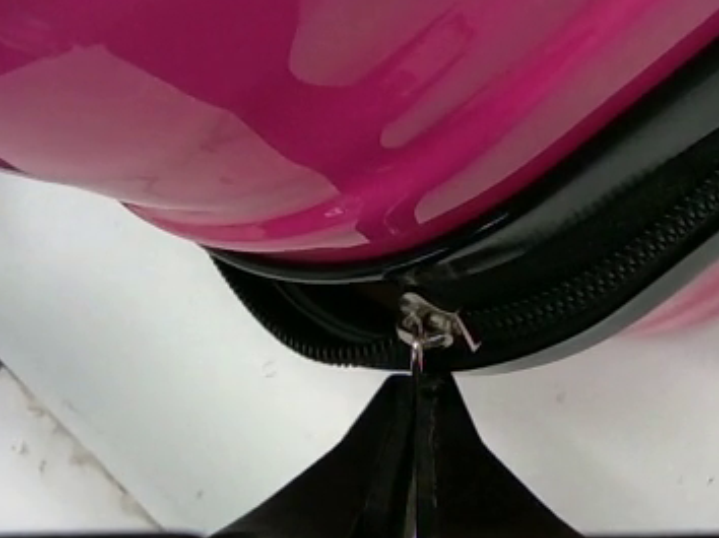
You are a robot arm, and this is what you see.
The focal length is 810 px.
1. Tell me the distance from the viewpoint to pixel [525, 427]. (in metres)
0.259m
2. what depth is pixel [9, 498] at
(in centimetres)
44.7cm
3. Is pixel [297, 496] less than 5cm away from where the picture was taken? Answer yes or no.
No
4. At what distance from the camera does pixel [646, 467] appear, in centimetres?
23.2cm
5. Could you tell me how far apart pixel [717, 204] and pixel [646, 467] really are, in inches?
4.2in
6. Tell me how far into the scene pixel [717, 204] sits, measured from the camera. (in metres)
0.155m
